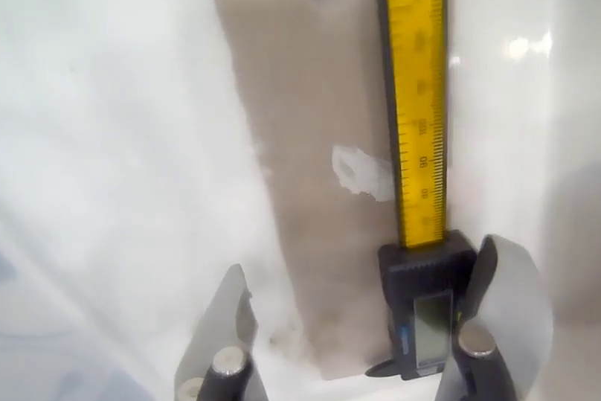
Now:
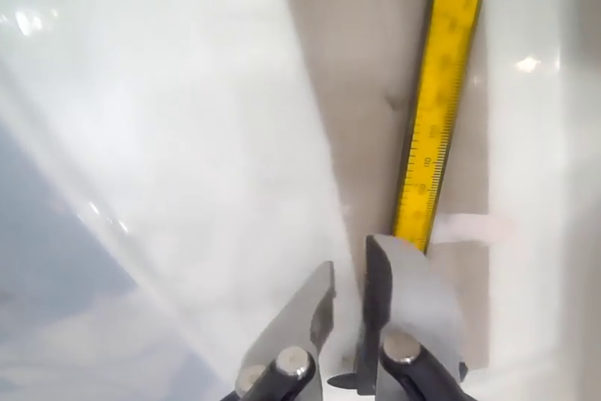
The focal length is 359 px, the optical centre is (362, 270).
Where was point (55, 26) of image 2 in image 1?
out of view
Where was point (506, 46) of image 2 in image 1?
out of view
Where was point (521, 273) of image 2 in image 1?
hidden
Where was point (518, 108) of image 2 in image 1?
[497, 31]
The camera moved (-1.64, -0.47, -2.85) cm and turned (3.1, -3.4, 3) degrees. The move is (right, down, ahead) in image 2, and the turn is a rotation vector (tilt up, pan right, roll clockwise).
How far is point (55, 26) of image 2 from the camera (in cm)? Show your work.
In image 1: out of view, so can't triangulate
Depth ≈ 9.7 cm
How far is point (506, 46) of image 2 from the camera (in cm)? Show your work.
In image 1: out of view, so can't triangulate
Depth ≈ 11.4 cm
